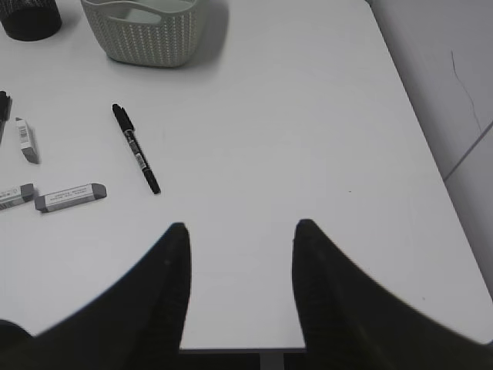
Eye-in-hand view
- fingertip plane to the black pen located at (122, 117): 33.6 cm
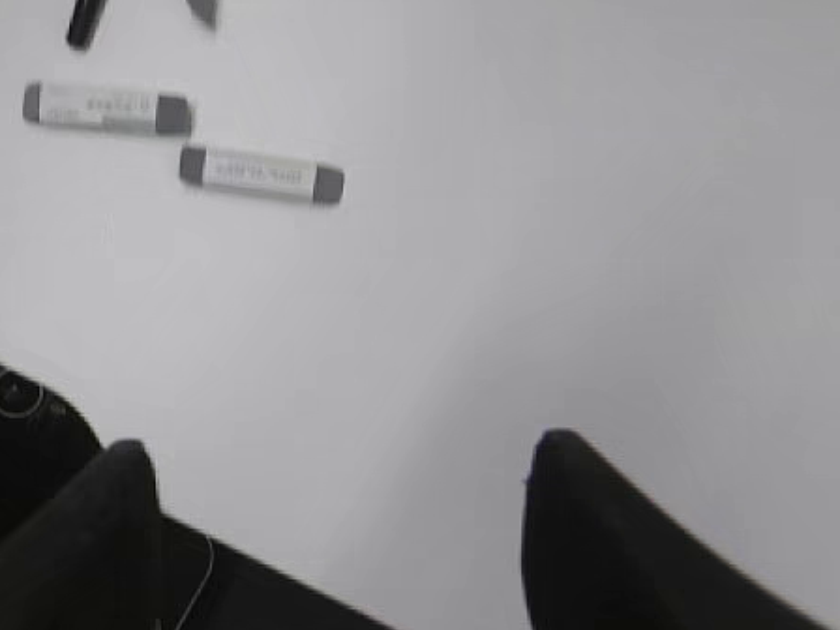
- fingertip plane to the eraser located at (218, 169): 25.4 cm
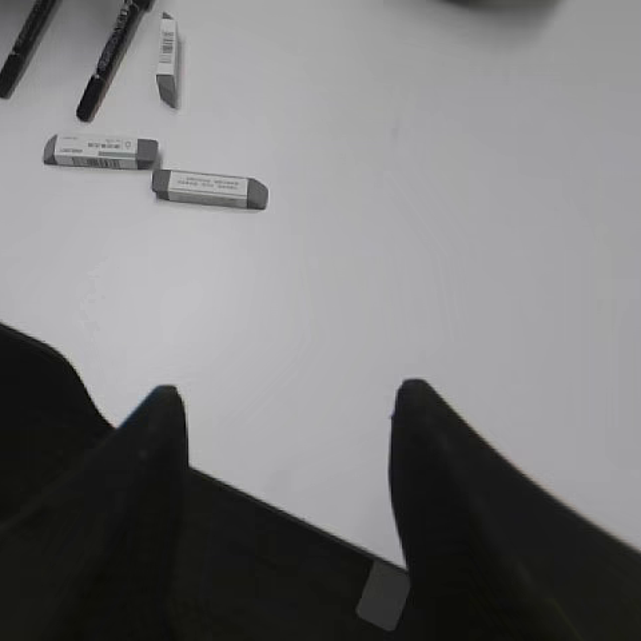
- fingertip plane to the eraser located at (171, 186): 25.8 cm
